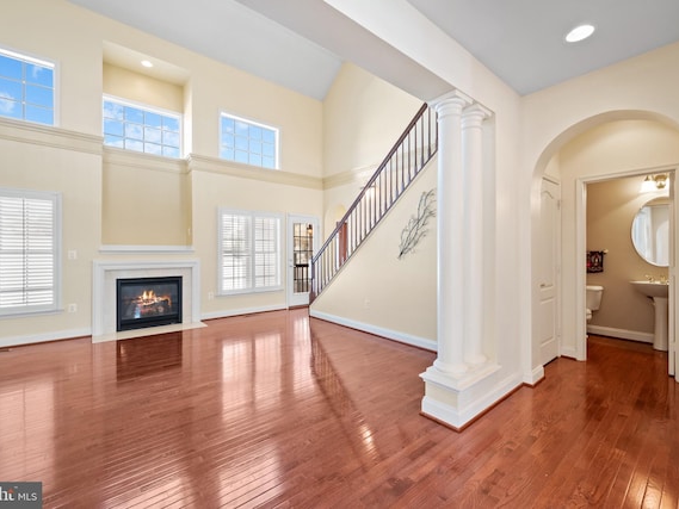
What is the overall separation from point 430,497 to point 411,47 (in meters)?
2.62

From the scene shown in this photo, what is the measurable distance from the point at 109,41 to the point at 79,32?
0.38 metres

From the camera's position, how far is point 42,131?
458cm

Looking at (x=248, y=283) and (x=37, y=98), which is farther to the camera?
(x=248, y=283)

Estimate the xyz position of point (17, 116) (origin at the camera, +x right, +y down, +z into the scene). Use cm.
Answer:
(-467, -201, 464)

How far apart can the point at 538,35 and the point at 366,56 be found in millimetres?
1307

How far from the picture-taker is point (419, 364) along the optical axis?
3.63m

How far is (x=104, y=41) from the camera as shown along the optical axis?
5202 millimetres

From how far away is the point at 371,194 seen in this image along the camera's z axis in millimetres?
6207

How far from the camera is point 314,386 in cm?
308

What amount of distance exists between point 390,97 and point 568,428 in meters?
6.23

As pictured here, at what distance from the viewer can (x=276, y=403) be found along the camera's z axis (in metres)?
2.74

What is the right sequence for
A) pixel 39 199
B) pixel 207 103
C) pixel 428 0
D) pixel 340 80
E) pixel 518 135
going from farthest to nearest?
pixel 340 80
pixel 207 103
pixel 39 199
pixel 518 135
pixel 428 0

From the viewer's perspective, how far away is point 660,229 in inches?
170

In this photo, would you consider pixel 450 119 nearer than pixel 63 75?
Yes

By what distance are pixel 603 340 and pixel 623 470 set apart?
3.35 m

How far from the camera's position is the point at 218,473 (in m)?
1.87

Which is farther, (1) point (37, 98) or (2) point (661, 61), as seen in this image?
(1) point (37, 98)

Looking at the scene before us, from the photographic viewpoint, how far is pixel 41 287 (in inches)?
180

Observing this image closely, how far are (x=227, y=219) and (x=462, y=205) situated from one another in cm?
502

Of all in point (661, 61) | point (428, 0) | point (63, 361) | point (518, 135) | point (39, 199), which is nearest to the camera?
point (428, 0)

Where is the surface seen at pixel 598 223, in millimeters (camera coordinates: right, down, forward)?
(3947, -471, 4814)

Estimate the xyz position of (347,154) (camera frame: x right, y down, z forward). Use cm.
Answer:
(20, -234, 744)
